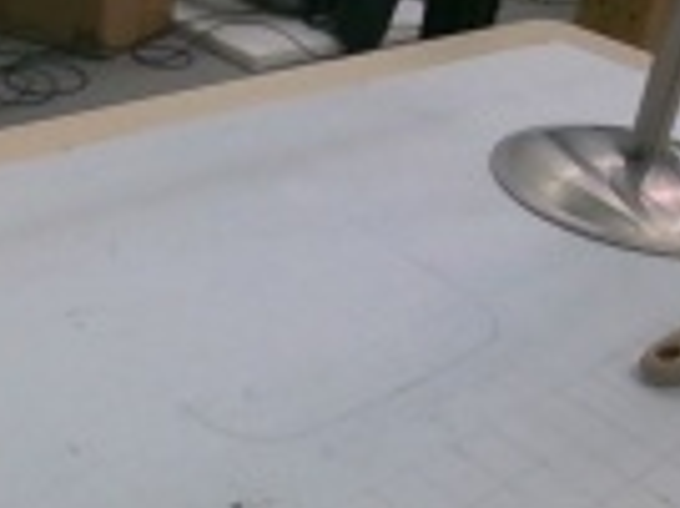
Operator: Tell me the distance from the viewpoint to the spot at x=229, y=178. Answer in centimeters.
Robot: Maybe 54.9 cm.
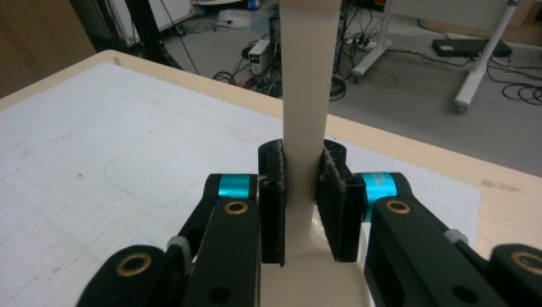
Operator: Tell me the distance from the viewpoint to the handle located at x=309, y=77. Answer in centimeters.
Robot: Maybe 8.2 cm.
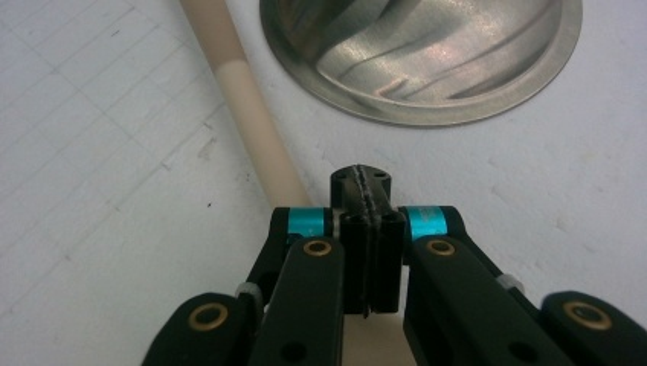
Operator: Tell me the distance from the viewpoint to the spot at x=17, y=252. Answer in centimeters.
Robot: Maybe 12.5 cm.
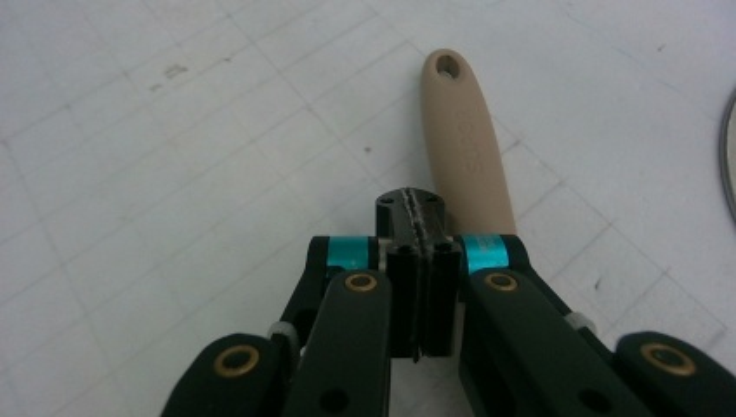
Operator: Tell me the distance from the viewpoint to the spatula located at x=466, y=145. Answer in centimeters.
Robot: Maybe 12.0 cm.
